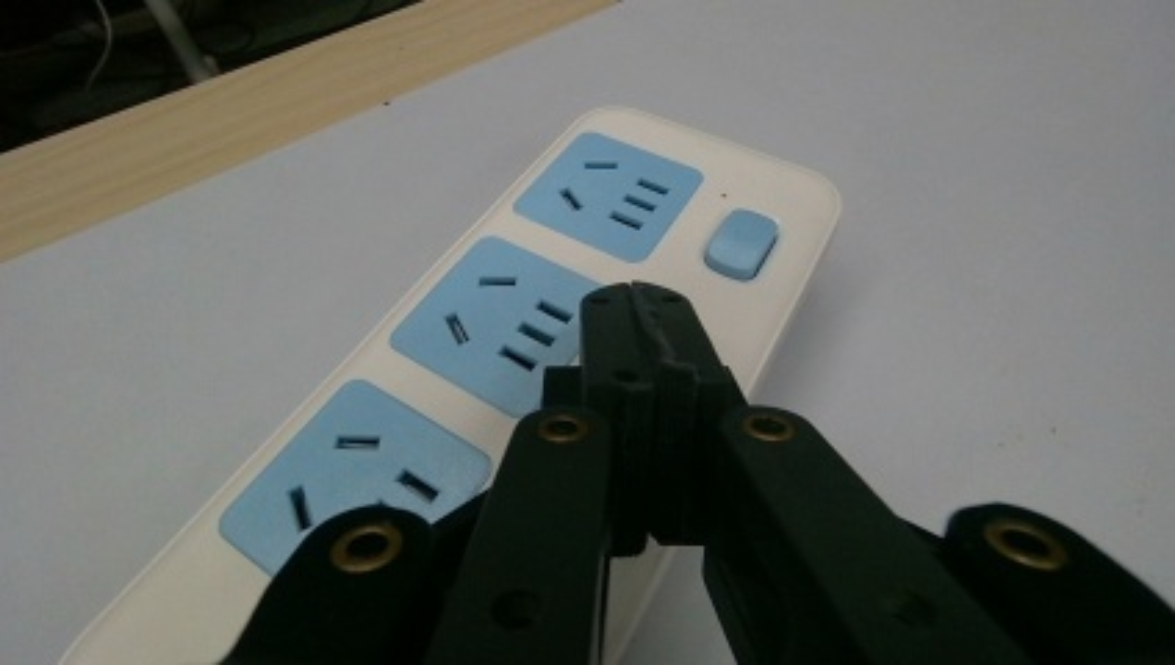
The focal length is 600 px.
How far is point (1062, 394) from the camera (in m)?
0.14
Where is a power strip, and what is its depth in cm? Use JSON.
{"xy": [777, 278], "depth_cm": 12.7}
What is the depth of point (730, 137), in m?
0.20
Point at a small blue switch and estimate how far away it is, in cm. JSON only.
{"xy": [741, 242], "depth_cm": 13.0}
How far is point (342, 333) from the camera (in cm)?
15.7
